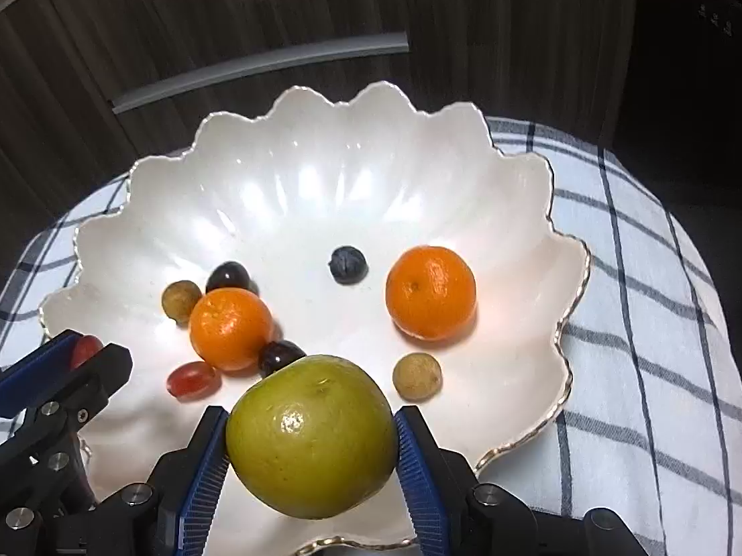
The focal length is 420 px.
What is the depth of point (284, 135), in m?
0.271
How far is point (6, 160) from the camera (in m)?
0.788
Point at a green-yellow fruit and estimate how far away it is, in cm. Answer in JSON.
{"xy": [310, 436], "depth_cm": 9.3}
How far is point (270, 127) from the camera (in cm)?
27.1
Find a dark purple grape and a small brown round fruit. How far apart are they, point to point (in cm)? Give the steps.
Dark purple grape: at (232, 273), depth: about 23.1 cm
Small brown round fruit: at (418, 375), depth: about 17.9 cm
Difference in the image plane: about 10.5 cm
Depth difference = 23.1 - 17.9 = 5.2 cm
Straight-line distance = sqrt(difference in the image plane^2 + depth difference^2) = sqrt(10.5^2 + 5.2^2) = 11.7 cm
